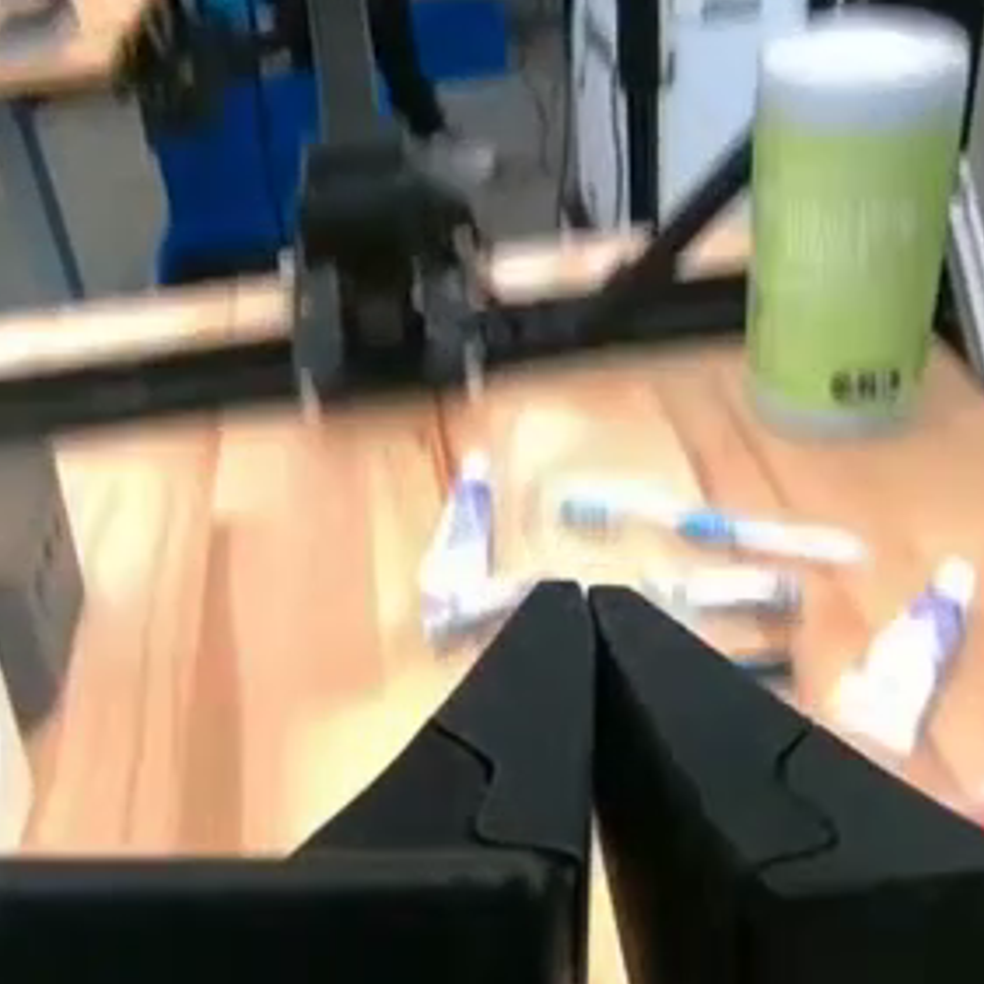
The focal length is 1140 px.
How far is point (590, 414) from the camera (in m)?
0.710
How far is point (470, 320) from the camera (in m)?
0.757
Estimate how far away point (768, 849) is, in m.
0.060
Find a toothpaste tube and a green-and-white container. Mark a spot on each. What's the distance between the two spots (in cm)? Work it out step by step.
Toothpaste tube: at (456, 562), depth ≈ 59.1 cm
Green-and-white container: at (863, 89), depth ≈ 55.3 cm
Difference across the image ≈ 30.8 cm
Depth difference = 59.1 - 55.3 = 3.8 cm
Distance = √(difference across the image² + depth difference²) = √(30.8² + 3.8²) = 31.0 cm
